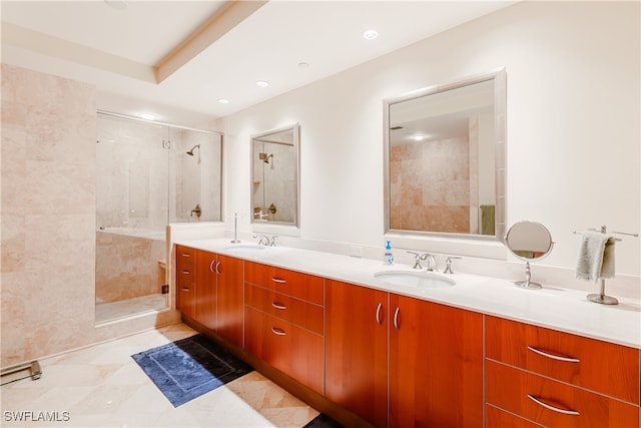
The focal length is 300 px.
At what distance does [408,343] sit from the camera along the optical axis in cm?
142

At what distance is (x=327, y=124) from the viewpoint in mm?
2605

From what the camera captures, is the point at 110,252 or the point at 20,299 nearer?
the point at 20,299

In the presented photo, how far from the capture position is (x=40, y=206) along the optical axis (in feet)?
8.13

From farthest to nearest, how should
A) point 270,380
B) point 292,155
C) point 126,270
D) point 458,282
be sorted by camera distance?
point 126,270 > point 292,155 > point 270,380 > point 458,282

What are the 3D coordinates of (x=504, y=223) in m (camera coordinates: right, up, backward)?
(1.04, -0.05, -1.72)

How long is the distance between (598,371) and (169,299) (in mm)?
3458

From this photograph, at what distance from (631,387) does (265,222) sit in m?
2.79

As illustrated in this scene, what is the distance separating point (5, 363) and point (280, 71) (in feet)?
10.3

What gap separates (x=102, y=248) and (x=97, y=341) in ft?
3.03

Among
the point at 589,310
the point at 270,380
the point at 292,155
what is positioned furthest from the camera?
the point at 292,155

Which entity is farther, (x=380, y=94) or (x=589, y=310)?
(x=380, y=94)

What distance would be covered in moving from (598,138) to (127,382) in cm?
320

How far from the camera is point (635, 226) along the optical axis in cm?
136

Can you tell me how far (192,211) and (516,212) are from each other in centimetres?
334

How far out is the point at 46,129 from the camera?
250 cm

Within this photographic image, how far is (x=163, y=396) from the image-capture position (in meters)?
2.02

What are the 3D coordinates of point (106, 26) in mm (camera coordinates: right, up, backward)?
(-1529, 1339, -2176)

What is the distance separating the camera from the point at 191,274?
120 inches

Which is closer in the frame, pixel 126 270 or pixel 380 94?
pixel 380 94

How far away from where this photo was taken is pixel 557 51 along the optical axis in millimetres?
1538

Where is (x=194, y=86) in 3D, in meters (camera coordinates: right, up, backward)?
(-1.18, 1.20, -2.86)

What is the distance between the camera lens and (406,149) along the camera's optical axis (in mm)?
2111
